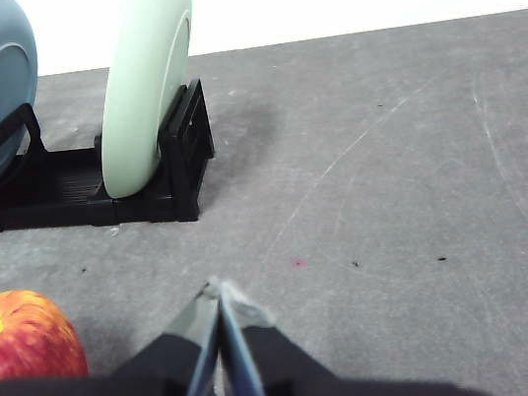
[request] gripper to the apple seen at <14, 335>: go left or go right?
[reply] Left.
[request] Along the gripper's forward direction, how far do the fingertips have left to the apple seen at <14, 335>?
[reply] Roughly 5.1 cm.
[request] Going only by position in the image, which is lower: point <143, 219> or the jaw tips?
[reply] The jaw tips.
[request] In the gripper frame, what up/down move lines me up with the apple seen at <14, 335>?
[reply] Down 5.4 cm.
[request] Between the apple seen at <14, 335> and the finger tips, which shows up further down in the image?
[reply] The apple seen at <14, 335>.
